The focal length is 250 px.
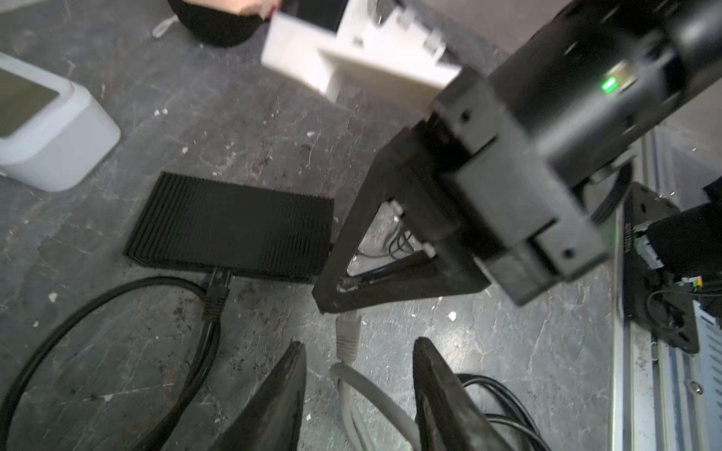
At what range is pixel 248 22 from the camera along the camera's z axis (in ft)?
0.98

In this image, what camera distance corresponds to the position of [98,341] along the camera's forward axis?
0.558 feet

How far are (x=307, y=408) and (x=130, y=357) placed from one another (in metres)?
0.12

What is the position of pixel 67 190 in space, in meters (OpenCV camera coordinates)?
(-0.239, -0.018, 0.207)

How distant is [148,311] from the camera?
183 mm

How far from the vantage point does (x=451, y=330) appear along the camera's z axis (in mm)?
220

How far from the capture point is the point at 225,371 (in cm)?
17.7

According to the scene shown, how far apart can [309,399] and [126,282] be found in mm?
156

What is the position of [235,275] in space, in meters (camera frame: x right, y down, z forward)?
(-0.098, 0.046, 0.201)

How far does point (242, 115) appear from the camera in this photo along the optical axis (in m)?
0.28

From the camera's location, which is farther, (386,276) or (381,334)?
(381,334)

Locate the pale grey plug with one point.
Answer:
[348,332]

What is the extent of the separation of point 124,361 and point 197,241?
84mm

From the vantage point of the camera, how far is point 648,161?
396 mm

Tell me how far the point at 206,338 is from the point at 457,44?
20.46 inches

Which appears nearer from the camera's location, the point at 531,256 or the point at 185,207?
the point at 531,256

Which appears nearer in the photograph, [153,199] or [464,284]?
[464,284]

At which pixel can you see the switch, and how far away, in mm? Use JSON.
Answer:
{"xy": [230, 226], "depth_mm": 195}

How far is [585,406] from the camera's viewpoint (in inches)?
8.49
